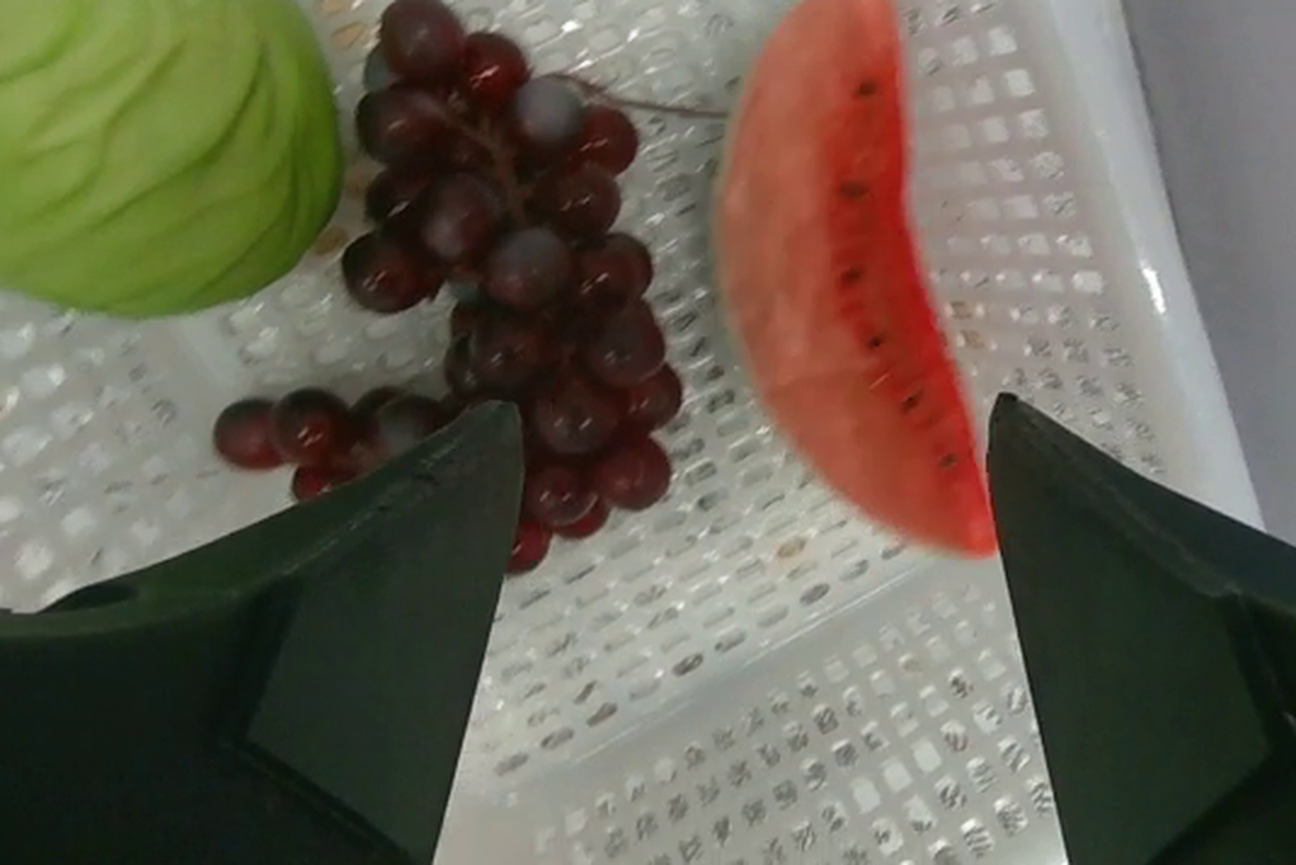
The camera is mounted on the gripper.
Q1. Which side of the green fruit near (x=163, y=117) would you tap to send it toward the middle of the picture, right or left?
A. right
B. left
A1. B

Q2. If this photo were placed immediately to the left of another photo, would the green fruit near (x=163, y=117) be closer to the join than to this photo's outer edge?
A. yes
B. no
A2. B

